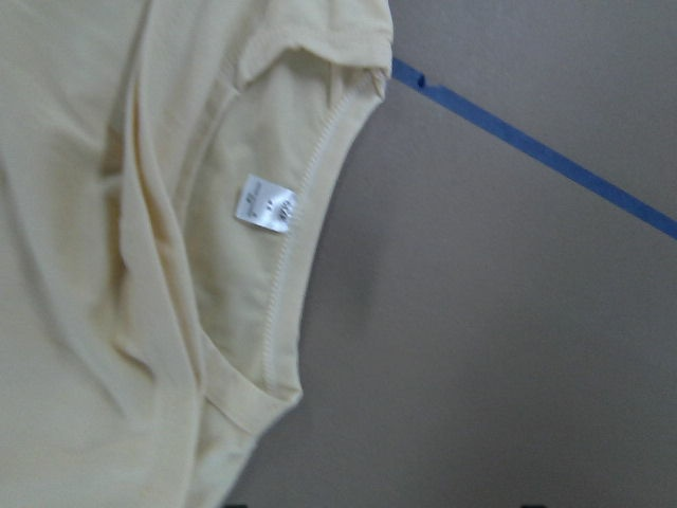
<question>camera to the surface at x=55, y=175 distance pls</question>
<answer>20.4 cm.</answer>
<question>Could you estimate how far the surface at x=457, y=26 is from the camera?</question>
<answer>26.5 cm.</answer>
<question>Let me know the depth of the surface at x=600, y=77.</question>
<answer>28.9 cm.</answer>
<question>How far is the surface at x=459, y=311 from me, looking through this camera?</question>
<answer>26.3 cm.</answer>
<question>What's the camera depth reading for the surface at x=90, y=253?</question>
<answer>20.8 cm.</answer>
